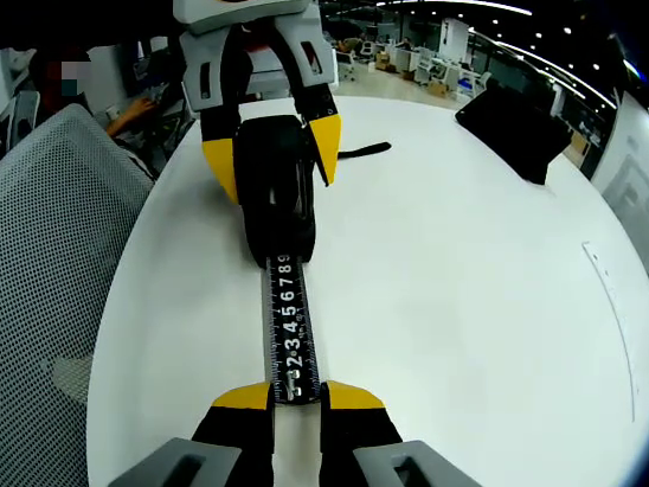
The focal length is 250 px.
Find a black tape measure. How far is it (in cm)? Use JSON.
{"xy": [291, 343], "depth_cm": 13.1}
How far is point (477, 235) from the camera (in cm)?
18.9
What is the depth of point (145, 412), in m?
0.114
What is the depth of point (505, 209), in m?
0.210
